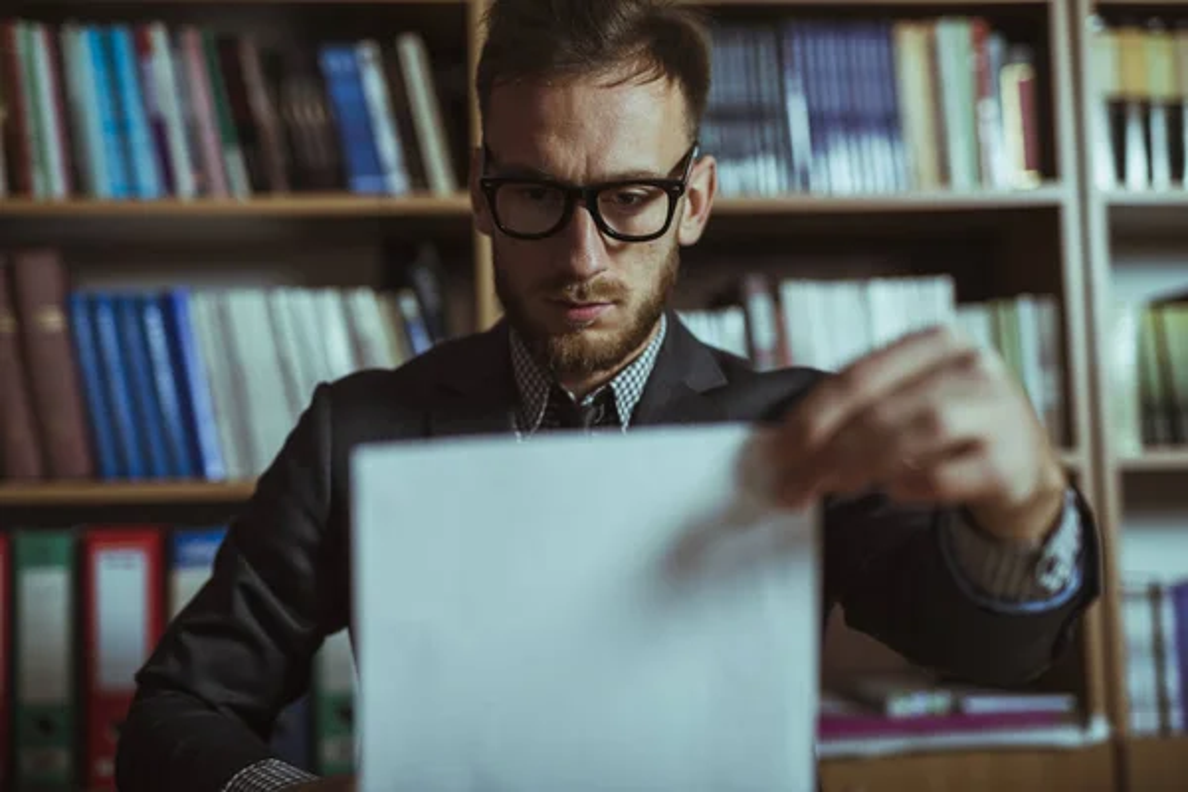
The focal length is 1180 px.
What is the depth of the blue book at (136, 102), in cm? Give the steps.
Edges: (118, 25), (150, 199)
True span ≈ 25.6 cm
Span in pixels = √((150 - 118)² + (199 - 25)²) = 177 px
Distance from the camera = focal length × true span / span in pixels = 1180 × 25.6 / 177 = 170.7 cm
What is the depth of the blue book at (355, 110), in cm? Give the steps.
Edges: (334, 45), (369, 193)
True span ≈ 22.3 cm
Span in pixels = √((369 - 334)² + (193 - 45)²) = 152 px
Distance from the camera = focal length × true span / span in pixels = 1180 × 22.3 / 152 = 173.1 cm
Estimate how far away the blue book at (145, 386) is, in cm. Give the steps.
Edges: (123, 294), (161, 477)
True span ≈ 27.0 cm
Span in pixels = √((161 - 123)² + (477 - 294)²) = 187 px
Distance from the camera = focal length × true span / span in pixels = 1180 × 27.0 / 187 = 170.4 cm
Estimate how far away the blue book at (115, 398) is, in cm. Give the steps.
Edges: (99, 295), (137, 478)
True span ≈ 26.9 cm
Span in pixels = √((137 - 99)² + (478 - 295)²) = 187 px
Distance from the camera = focal length × true span / span in pixels = 1180 × 26.9 / 187 = 169.7 cm
